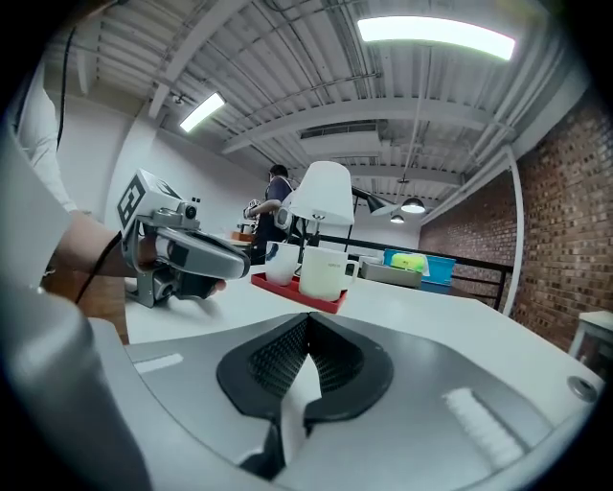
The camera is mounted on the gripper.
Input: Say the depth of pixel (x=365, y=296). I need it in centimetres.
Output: Roughly 33.6 cm.
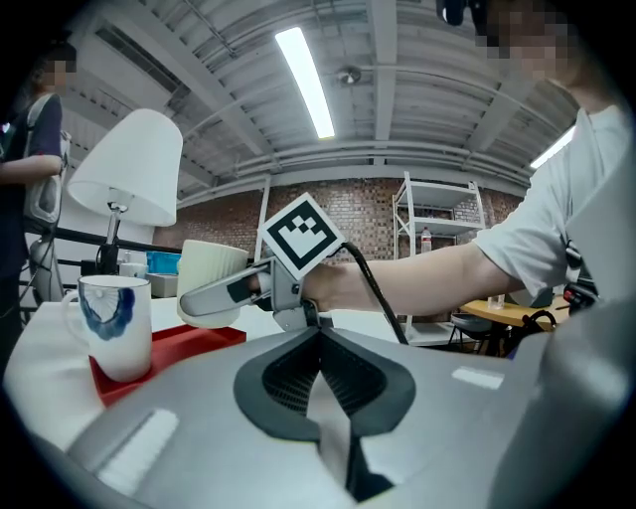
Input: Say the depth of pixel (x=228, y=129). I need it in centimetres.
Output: Roughly 183.6 cm.
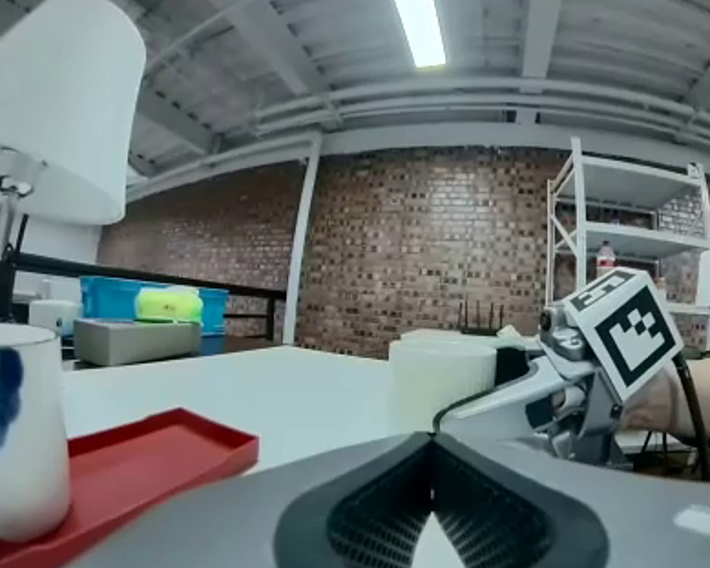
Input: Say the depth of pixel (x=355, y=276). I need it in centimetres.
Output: Roughly 246.5 cm.
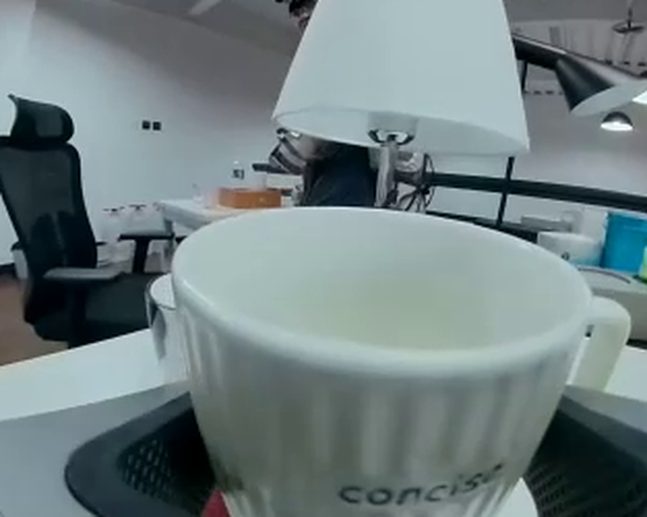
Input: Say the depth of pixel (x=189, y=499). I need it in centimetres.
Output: Roughly 6.7 cm.
